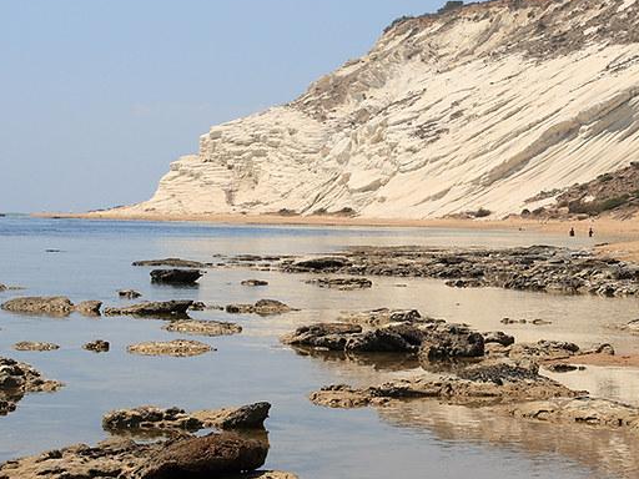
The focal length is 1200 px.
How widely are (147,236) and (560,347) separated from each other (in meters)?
48.2

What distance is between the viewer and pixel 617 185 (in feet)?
197

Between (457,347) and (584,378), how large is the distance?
2.50 meters

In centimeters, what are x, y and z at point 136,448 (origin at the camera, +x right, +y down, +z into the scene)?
(-146, 167, 969)

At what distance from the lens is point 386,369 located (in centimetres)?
1503

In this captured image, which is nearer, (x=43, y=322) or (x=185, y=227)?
(x=43, y=322)

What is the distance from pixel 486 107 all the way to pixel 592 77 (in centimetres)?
753

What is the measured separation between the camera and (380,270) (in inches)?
1226

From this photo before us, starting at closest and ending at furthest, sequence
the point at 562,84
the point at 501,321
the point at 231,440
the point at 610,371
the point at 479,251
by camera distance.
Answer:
the point at 231,440, the point at 610,371, the point at 501,321, the point at 479,251, the point at 562,84

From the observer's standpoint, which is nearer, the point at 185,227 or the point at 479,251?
the point at 479,251

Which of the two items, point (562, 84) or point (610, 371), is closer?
point (610, 371)

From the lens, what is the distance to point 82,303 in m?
23.2

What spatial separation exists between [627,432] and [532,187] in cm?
5530

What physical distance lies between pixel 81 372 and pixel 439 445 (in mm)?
5885

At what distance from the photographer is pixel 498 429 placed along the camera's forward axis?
10962 mm

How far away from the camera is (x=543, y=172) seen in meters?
65.8

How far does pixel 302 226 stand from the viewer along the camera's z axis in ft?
240

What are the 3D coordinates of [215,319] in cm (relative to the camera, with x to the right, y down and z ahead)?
(-179, 139, 2085)

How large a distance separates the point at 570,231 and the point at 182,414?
38.4 meters

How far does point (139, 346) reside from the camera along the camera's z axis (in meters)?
16.8

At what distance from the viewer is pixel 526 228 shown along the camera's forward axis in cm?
5456

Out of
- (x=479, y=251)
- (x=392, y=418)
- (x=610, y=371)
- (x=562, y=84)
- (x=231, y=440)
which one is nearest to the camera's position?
(x=231, y=440)

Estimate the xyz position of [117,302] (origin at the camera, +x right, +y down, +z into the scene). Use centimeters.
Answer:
(-401, 126, 2430)
